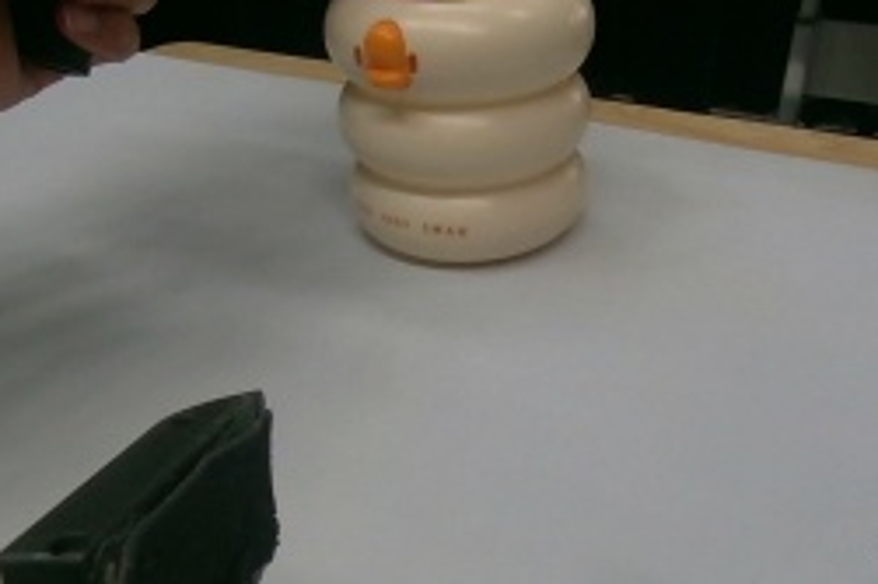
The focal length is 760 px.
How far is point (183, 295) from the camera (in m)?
0.302
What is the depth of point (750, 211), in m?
0.347
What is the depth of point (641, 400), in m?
0.245
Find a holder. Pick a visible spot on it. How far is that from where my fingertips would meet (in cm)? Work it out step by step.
Where the fingertips would meet: at (566, 438), depth ~ 11.2 cm
Holder: at (466, 124), depth ~ 27.3 cm
Ahead = object depth - fingertip depth = 27.3 - 11.2 = 16.1 cm
Right of the fingertips ~ -2.3 cm
Down from the fingertips ~ -10.4 cm
Straight-line distance = sqrt(ahead**2 + right**2 + down**2) = sqrt(16.1**2 + (-2.3)**2 + (-10.4)**2) = 19.3 cm
